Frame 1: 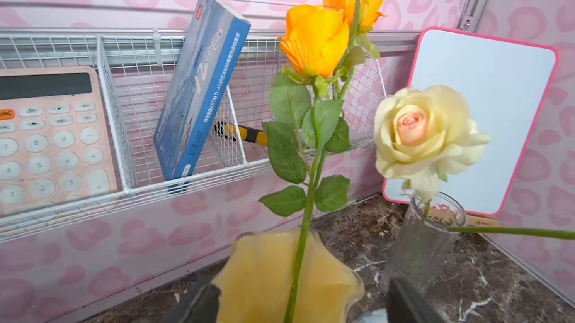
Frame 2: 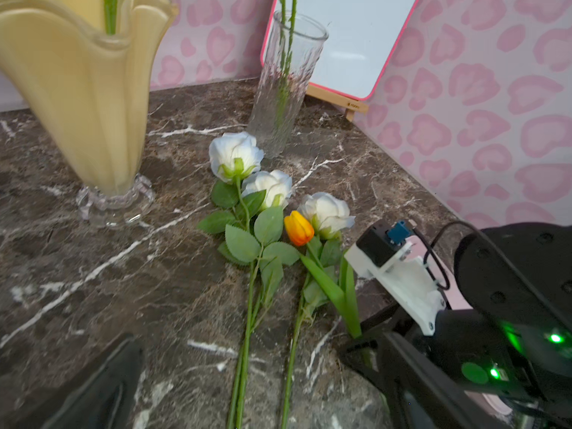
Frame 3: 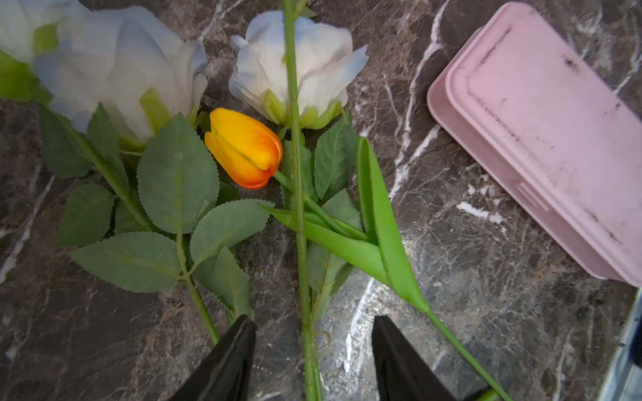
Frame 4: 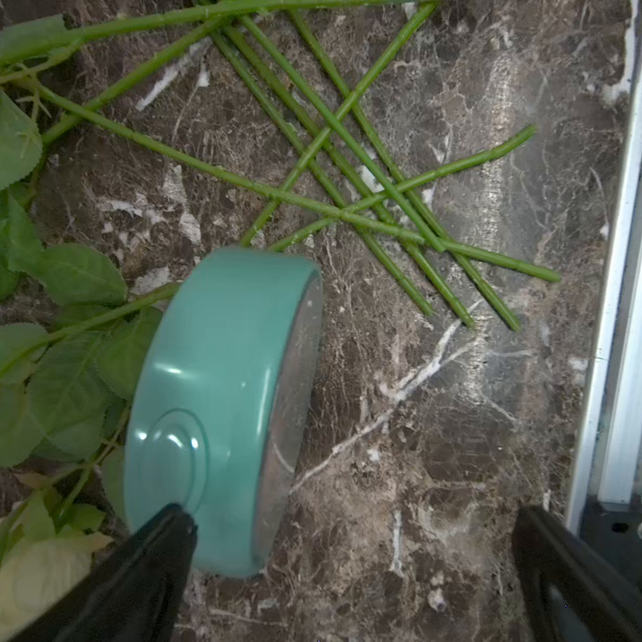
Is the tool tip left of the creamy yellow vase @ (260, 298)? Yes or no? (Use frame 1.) no
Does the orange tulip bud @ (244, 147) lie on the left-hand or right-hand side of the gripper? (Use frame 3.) left
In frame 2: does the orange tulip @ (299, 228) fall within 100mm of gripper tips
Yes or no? no
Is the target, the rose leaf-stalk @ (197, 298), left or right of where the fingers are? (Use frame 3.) left
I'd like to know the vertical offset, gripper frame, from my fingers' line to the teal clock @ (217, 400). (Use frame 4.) 19mm up
